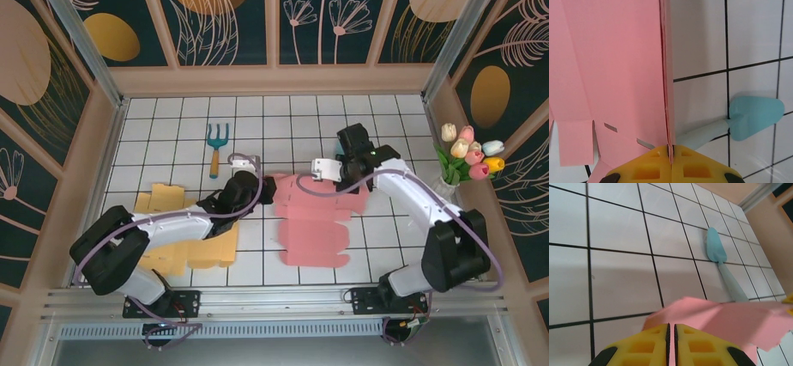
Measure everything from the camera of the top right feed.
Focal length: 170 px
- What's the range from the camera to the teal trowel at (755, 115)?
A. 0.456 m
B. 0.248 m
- B.
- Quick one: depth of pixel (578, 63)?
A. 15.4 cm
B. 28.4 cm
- A.
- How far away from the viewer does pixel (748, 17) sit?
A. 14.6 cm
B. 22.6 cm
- B.
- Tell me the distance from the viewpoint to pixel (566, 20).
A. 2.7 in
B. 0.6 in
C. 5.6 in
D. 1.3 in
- C.
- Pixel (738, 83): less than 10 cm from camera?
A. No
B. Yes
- A.
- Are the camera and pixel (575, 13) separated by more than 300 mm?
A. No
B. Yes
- A.
